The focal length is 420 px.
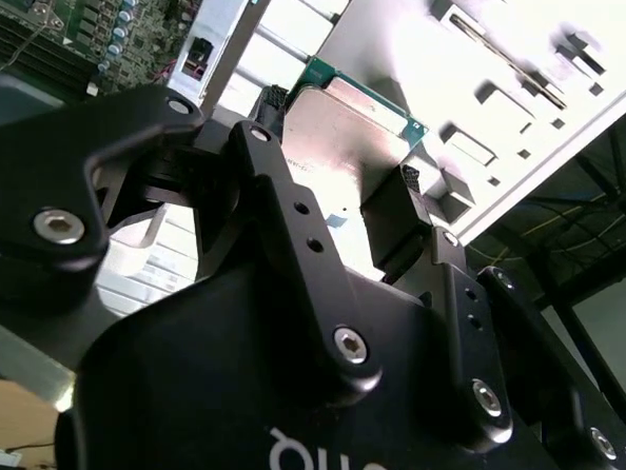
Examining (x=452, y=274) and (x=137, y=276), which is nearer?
(x=452, y=274)

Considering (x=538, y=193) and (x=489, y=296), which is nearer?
(x=489, y=296)

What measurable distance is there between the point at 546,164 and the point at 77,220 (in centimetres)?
47.4

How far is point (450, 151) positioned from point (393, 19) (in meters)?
0.139

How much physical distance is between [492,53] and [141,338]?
38.8 centimetres

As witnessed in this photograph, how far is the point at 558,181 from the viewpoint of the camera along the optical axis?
1420mm

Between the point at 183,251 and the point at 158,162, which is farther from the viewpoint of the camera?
the point at 183,251

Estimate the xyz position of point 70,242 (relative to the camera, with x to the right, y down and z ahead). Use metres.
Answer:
(-0.036, 0.001, 0.061)

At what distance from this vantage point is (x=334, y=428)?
65mm

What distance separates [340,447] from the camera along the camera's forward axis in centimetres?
6.3

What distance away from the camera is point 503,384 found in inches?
3.26

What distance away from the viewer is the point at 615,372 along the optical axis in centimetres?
123.6

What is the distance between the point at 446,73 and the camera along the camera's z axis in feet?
1.215

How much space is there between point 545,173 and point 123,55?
16.69 inches

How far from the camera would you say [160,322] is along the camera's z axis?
64 millimetres

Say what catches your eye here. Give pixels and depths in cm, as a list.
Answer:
- cpu (353, 118): 14.6 cm

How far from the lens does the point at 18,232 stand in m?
0.058

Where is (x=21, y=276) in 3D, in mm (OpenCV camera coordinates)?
(-42, 6, 58)
